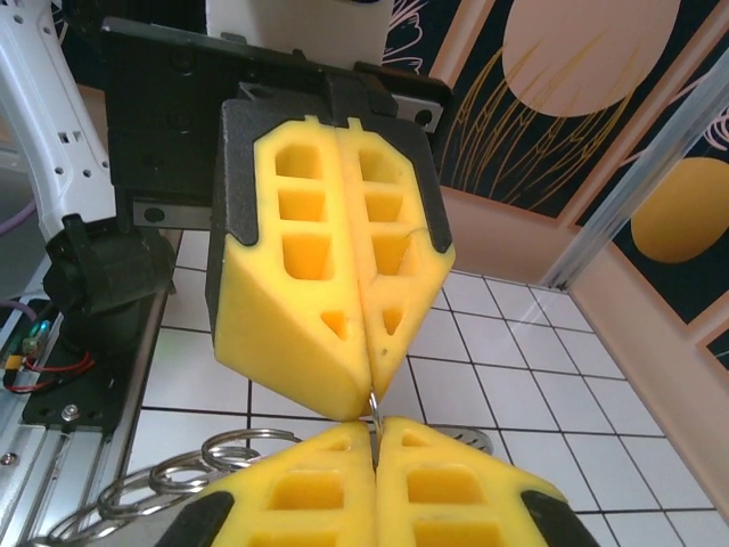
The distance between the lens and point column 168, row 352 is 46.2 cm.
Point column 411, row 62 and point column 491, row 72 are 12.0 cm apart.
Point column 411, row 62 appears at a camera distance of 61.6 cm.
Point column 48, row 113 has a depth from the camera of 33.8 cm.
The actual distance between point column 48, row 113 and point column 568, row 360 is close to 72.0 cm.
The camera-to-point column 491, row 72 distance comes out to 64.2 cm.
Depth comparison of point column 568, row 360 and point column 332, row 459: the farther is point column 568, row 360.
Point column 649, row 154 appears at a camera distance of 75.6 cm.
